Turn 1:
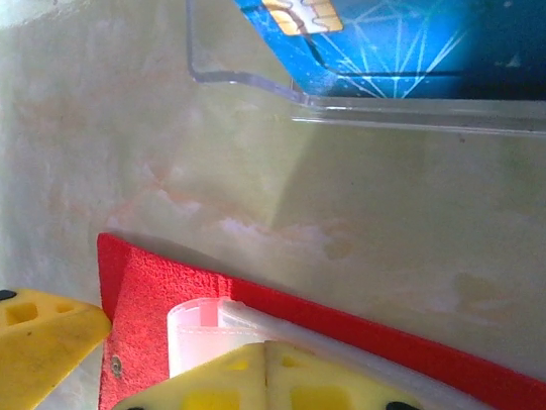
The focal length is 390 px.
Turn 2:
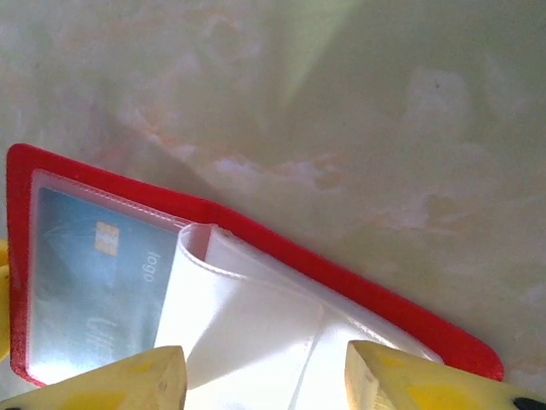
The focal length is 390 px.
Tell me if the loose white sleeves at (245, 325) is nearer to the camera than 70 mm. No
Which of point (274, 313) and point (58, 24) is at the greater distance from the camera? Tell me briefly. Point (58, 24) sits farther back.
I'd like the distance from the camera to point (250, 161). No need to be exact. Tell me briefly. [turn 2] Depth: 118 mm.
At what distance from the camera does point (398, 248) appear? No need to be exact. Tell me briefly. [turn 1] It's roughly 82 mm from the lens.
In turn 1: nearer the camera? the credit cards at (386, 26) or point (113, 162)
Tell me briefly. I'd say the credit cards at (386, 26).
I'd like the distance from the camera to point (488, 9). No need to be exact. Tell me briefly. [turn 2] Point (488, 9) sits about 82 mm away.
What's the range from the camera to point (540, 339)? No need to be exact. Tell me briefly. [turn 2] Estimated at 87 mm.
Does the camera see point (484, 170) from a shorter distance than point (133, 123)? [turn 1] Yes
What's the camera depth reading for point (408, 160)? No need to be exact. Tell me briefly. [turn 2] I'd estimate 95 mm.
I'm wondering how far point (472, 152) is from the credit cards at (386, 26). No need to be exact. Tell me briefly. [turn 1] Roughly 30 mm in a straight line.
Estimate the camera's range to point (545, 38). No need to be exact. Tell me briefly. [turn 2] Its depth is about 79 mm.
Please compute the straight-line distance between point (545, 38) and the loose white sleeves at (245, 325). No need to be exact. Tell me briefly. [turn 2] It comes to 96 mm.
